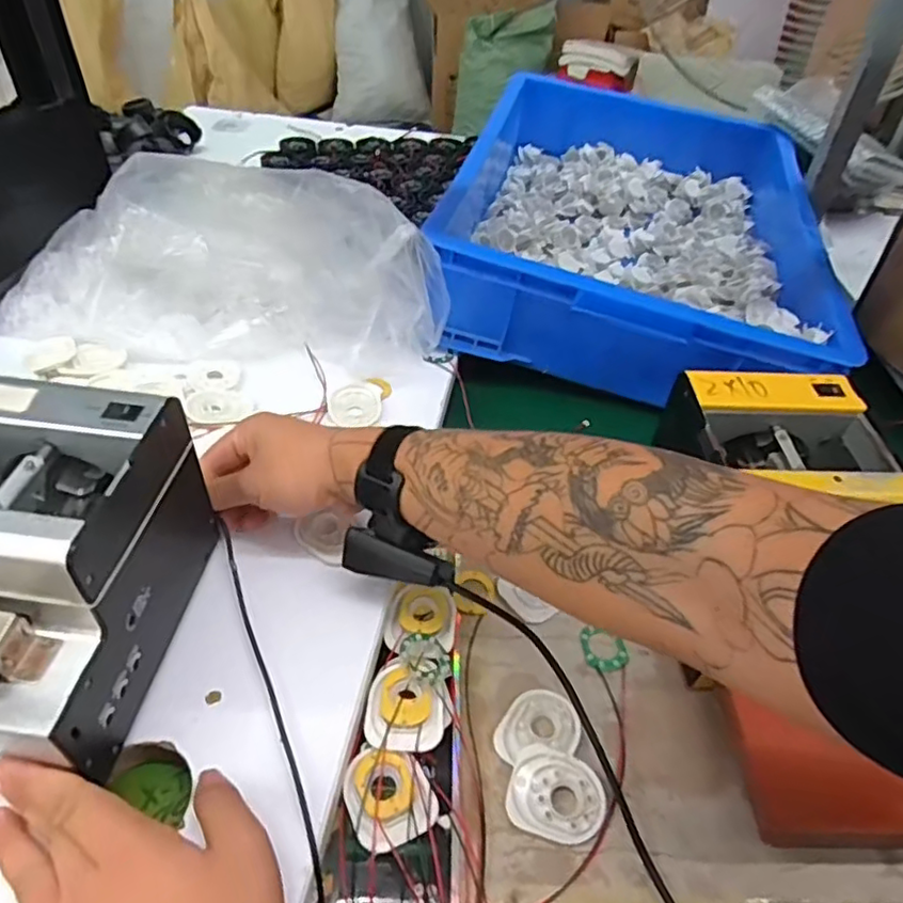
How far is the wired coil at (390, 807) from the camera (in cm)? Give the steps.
Edge pixels: (364, 748), (410, 841)
Actual size ~ 6.2 cm
Size in pixels = sqrt((410 - 364)**2 + (841 - 748)**2) = 104 px
Focal length ~ 660 px
Distance from the camera = focal length * actual size / size in pixels = 660 * 6.2 / 104 = 39.3 cm
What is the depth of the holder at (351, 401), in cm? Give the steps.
Edge pixels: (327, 404), (382, 404)
Actual size ~ 5.2 cm
Size in pixels = 382 - 327 = 55 px
Distance from the camera = focal length * actual size / size in pixels = 660 * 5.2 / 55 = 62.4 cm
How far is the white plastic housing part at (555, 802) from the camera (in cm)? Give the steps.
Edge pixels: (508, 780), (606, 813)
Actual size ~ 6.3 cm
Size in pixels = sqrt((606 - 508)**2 + (813 - 780)**2) = 103 px
Distance from the camera = focal length * actual size / size in pixels = 660 * 6.3 / 103 = 40.4 cm
